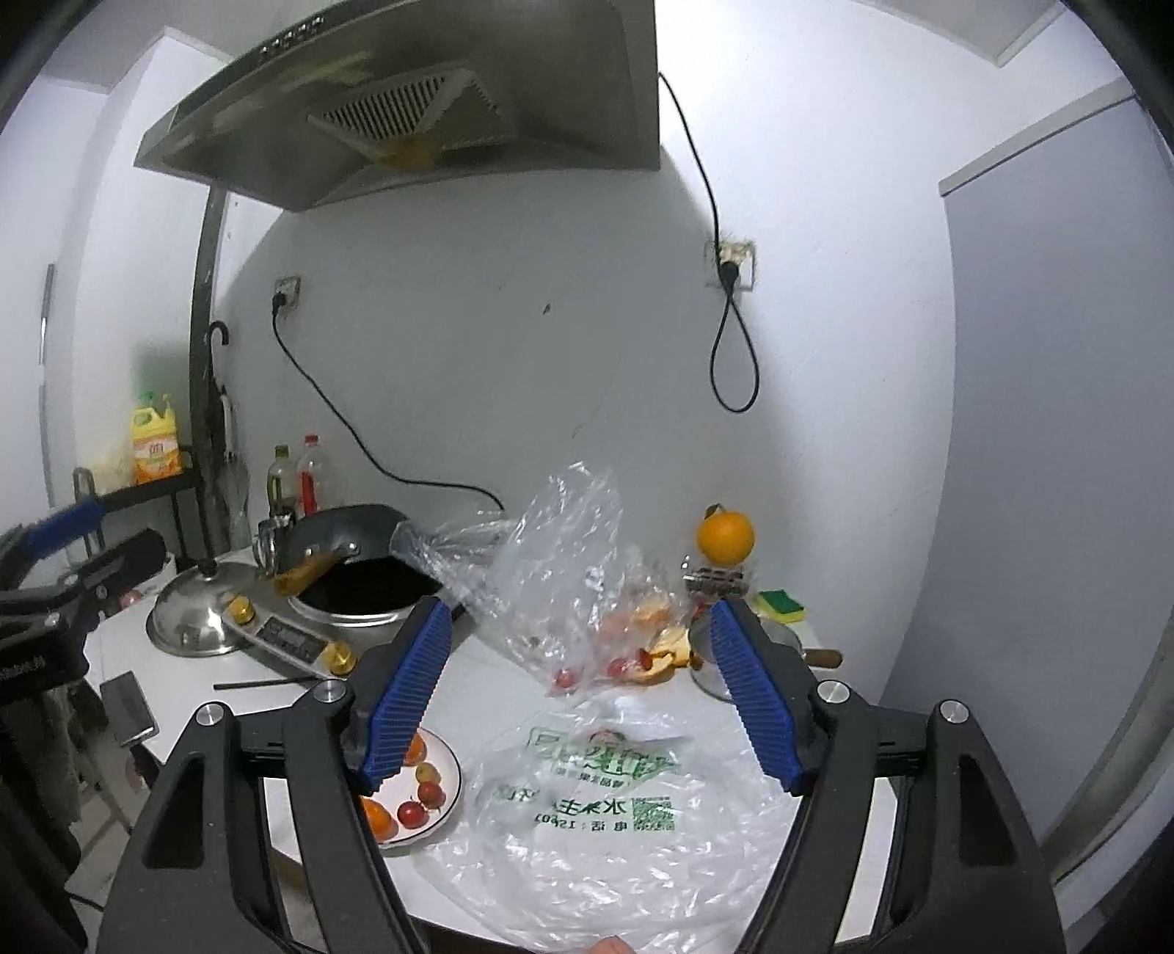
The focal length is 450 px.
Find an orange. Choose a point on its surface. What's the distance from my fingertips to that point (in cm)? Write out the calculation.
Where the fingertips would meet: pixel (584, 604), depth ≈ 12.9 cm
Orange: pixel (727, 531), depth ≈ 68.4 cm
Forward = object depth - fingertip depth = 68.4 - 12.9 = 55.5 cm
Right of the fingertips ≈ 23.1 cm
Down from the fingertips ≈ 4.6 cm
Distance = sqrt(forward^2 + right^2 + down^2) = sqrt(55.5^2 + 23.1^2 + 4.6^2) = 60.3 cm
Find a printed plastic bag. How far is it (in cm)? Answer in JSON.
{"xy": [601, 823], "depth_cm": 34.5}
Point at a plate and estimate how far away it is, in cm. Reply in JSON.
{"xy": [401, 787], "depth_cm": 35.6}
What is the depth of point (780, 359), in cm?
73.7
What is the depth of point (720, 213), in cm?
70.0
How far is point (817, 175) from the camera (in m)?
0.65
